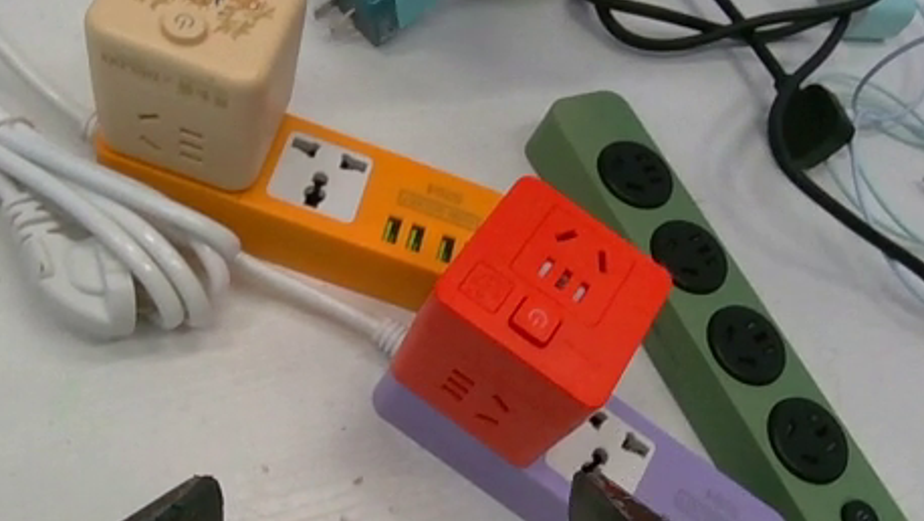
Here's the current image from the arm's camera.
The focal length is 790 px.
fingertip proximity the orange power strip or the red cube socket: The red cube socket
